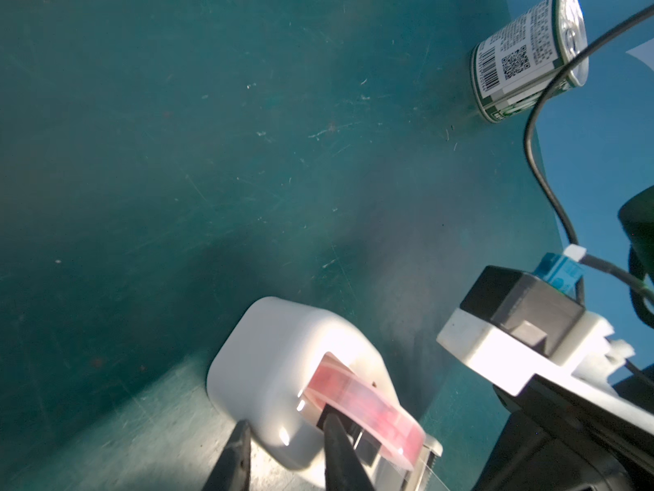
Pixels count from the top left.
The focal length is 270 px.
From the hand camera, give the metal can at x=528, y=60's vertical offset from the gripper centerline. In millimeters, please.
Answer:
up: 117 millimetres
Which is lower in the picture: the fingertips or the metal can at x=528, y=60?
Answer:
the fingertips
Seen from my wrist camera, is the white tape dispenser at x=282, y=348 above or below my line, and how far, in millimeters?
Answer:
up: 14 millimetres
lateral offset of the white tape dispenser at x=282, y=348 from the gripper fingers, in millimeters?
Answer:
left: 3 millimetres
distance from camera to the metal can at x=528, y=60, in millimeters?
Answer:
218 millimetres
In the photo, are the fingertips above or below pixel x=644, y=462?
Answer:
above
